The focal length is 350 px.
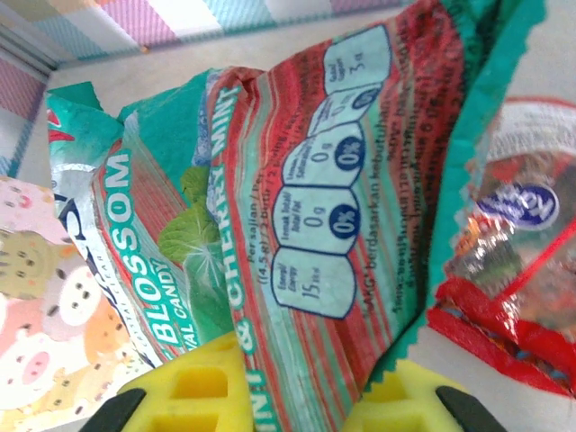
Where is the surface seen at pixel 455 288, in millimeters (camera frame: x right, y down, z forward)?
(137, 57, 281)

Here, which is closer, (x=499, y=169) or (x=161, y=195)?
(x=161, y=195)

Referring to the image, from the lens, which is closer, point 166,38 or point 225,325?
point 225,325

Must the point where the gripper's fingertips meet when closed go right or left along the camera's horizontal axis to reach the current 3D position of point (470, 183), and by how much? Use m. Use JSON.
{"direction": "right", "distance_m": 0.025}

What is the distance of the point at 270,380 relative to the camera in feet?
0.191

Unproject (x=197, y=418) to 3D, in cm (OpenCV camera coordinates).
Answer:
(-1.4, 3.3, 5.7)

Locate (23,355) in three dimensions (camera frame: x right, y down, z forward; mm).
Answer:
(-200, 106, 270)

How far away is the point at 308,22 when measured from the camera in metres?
0.485

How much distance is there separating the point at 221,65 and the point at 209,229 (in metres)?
0.491

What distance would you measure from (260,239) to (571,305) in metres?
0.307

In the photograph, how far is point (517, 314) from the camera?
267 millimetres

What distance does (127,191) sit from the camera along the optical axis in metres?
0.093

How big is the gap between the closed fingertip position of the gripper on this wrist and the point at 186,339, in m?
0.032

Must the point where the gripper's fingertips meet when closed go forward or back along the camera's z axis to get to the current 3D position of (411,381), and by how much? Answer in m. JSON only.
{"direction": "back", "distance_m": 0.028}

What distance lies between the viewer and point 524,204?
0.799ft

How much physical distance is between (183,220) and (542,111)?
305 millimetres

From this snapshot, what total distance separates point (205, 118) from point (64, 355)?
1.026 ft

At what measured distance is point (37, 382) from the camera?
0.287 m

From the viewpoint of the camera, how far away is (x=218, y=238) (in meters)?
0.085

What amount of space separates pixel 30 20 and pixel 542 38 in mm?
760

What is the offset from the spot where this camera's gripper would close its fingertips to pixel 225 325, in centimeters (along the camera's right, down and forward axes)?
(-1.7, -0.6, 0.1)

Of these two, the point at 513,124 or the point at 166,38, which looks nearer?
the point at 513,124

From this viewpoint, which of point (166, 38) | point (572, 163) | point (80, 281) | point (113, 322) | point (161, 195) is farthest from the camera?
point (166, 38)

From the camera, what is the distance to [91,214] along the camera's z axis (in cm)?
10.0

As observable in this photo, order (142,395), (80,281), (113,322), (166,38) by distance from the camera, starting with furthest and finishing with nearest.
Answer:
(166,38)
(113,322)
(80,281)
(142,395)

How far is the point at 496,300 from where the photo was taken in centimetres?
26.7

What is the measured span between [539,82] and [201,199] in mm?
392
